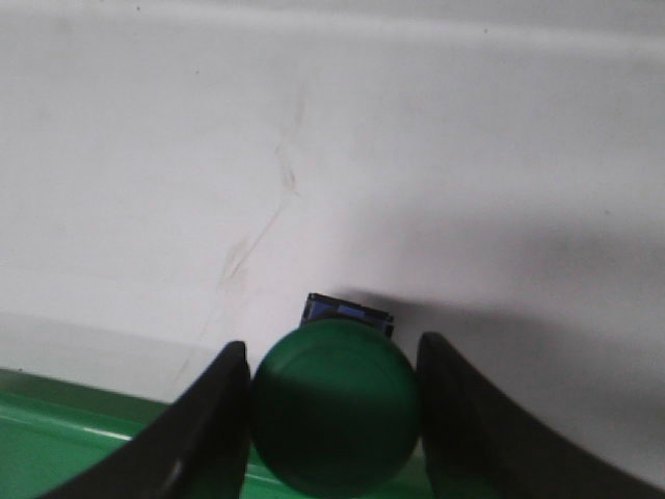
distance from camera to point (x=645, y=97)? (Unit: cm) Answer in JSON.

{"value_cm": 19.5}

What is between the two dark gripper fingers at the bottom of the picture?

It is a round, dark green object that looks like a ball or a cap.

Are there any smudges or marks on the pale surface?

Yes, there are faint brownish marks on it.

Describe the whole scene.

The camera looks at a pale, slightly marked surface, with two dark gripper fingers reaching in from the bottom on either side of a round green object. A small dark blue and black item peeks out just beyond the green object. A green surface or edge runs along the bottom left, and a soft shadow falls across the right side.

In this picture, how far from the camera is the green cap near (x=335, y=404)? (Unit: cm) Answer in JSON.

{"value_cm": 10.3}

